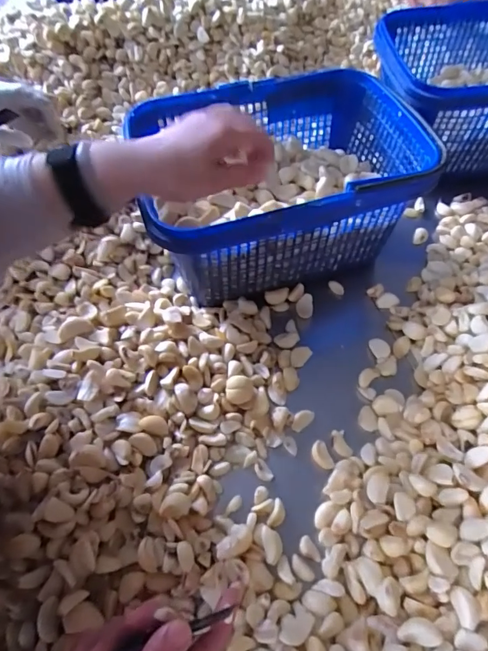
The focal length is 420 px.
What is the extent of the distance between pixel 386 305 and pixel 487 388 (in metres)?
0.161

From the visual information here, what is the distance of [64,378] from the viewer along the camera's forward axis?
0.454 meters

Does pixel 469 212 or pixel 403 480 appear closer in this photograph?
pixel 403 480

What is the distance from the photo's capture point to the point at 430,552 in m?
0.364

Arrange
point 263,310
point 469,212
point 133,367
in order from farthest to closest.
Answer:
point 469,212
point 263,310
point 133,367

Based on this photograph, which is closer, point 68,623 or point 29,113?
point 68,623

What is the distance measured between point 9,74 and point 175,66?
289mm

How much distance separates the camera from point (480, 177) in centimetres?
67.6

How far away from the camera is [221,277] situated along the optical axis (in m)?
0.483

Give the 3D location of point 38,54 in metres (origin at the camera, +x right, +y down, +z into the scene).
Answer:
(-0.357, -0.471, 0.737)

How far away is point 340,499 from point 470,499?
0.118 metres

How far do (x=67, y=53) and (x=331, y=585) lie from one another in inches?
34.77

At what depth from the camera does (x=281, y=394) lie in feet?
1.567

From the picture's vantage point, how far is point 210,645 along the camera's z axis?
29.7cm

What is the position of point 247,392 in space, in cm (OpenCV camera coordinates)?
(0.4, 7.3, 46.4)

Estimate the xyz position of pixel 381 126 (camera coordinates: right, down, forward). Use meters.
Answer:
(0.180, -0.260, 0.540)

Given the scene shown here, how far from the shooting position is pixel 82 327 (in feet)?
1.609

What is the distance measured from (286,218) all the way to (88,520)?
13.52 inches

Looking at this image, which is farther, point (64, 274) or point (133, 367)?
point (64, 274)

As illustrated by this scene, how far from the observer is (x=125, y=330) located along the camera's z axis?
0.499 m

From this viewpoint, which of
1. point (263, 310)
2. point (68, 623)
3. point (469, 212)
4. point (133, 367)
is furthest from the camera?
point (469, 212)

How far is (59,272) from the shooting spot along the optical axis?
0.557 meters

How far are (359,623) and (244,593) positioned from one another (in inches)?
3.92
